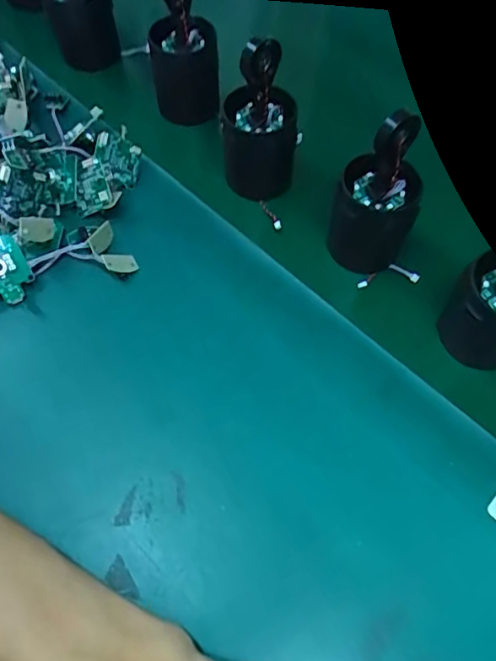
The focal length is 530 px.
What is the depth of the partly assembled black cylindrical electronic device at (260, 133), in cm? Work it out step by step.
Edges: (256, 37), (273, 228)
Real span ≈ 14.2 cm
Span in the image = √((273 − 256)² + (228 − 37)²) = 192 px
Depth = focal length × real span ÷ span in the image = 530 × 14.2 ÷ 192 = 39.2 cm
